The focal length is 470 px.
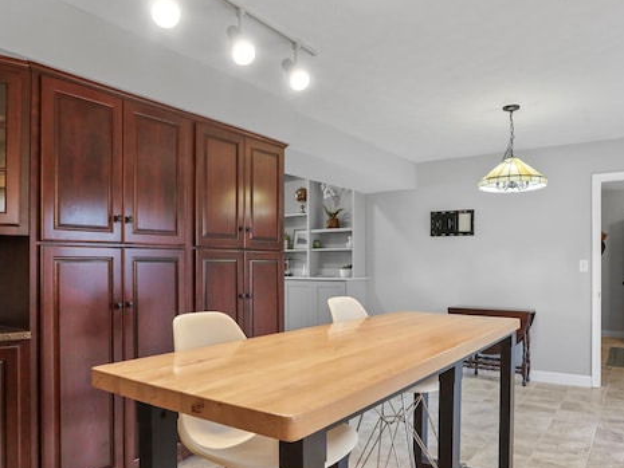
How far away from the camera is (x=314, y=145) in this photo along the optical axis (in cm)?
413

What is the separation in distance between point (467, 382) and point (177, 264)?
11.1 ft

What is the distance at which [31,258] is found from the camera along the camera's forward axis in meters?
2.15

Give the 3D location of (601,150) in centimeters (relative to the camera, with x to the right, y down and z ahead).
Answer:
(286, -81, 472)

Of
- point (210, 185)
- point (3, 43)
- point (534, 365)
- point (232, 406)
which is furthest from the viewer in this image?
point (534, 365)

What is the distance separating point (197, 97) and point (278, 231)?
1.09 meters

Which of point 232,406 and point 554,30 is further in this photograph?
point 554,30

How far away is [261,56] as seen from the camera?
9.40ft

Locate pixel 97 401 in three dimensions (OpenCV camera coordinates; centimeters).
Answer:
(-109, 86, 235)

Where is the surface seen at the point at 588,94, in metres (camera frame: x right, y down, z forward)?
(2.00, -1.00, 3.48)

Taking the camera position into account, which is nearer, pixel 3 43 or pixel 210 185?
pixel 3 43

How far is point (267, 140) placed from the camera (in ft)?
11.4

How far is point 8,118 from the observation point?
2.13 meters

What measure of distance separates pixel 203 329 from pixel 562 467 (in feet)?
7.82

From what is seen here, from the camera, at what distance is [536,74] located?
10.3 feet

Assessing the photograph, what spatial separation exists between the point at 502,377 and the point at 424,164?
384 centimetres

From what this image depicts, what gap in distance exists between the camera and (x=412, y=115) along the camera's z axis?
13.1 feet

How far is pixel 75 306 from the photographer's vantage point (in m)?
2.29

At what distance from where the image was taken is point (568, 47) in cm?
275

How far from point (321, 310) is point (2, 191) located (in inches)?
174

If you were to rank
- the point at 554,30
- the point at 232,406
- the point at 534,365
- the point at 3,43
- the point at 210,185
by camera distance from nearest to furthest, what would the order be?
1. the point at 232,406
2. the point at 3,43
3. the point at 554,30
4. the point at 210,185
5. the point at 534,365

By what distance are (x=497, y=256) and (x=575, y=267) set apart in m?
0.77
